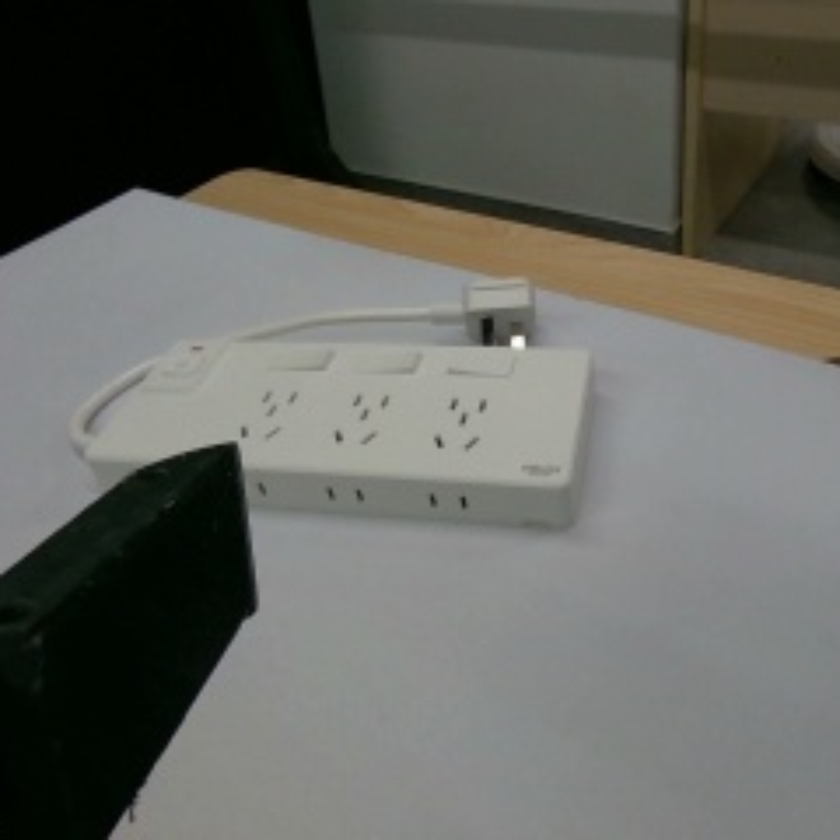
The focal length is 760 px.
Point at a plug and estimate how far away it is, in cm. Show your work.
Location: (495, 299)
Opposite edges: (467, 315), (533, 315)
Size in pixels = 533 - 467 = 66 px
Real size ≈ 3.3 cm
Depth = focal length × real size / size in pixels = 760 × 3.3 / 66 = 38.0 cm
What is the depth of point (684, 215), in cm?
156.4
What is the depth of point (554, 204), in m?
1.709
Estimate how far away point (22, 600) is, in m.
0.062
